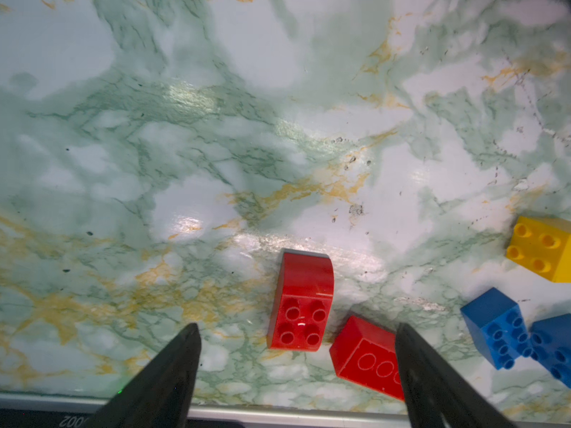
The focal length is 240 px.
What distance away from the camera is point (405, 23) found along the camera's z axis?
0.401 feet

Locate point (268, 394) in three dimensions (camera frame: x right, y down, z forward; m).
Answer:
(-0.012, 0.129, 0.193)

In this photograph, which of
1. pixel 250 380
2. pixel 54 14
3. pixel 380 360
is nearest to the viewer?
pixel 54 14

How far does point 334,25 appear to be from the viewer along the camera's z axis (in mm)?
120

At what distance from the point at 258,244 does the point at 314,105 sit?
0.085 m

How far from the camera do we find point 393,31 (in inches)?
4.84

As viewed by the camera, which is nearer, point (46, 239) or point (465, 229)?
point (46, 239)

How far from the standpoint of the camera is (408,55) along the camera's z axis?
127 mm

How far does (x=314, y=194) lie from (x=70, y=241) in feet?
0.463

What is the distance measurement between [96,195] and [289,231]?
0.357 feet

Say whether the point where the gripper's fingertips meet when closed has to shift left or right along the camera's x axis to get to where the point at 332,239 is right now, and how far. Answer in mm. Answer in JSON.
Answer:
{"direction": "right", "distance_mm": 28}

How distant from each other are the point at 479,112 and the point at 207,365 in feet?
0.789

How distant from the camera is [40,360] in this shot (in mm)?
162

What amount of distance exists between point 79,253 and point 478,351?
30.3 centimetres

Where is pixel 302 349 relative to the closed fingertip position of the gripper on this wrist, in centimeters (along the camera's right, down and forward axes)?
(0.8, 3.6, 6.2)

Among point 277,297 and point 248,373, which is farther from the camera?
point 248,373

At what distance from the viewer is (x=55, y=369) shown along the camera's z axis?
165mm

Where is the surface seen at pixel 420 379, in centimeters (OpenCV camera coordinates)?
(4.3, 4.9, 7.7)

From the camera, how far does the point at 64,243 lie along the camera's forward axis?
0.141 meters

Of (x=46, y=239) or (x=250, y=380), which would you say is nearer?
(x=46, y=239)

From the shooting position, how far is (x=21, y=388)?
0.167 m

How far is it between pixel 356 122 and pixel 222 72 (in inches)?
3.07

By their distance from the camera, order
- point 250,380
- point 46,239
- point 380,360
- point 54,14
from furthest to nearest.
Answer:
point 250,380
point 380,360
point 46,239
point 54,14

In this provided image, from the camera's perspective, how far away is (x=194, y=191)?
0.457 ft

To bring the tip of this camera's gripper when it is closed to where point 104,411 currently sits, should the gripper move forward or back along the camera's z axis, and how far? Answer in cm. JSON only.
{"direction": "back", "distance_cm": 3.6}

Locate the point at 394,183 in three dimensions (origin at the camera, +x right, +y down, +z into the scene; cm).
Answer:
(7.0, -1.9, 15.0)

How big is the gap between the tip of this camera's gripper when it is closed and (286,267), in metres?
0.055
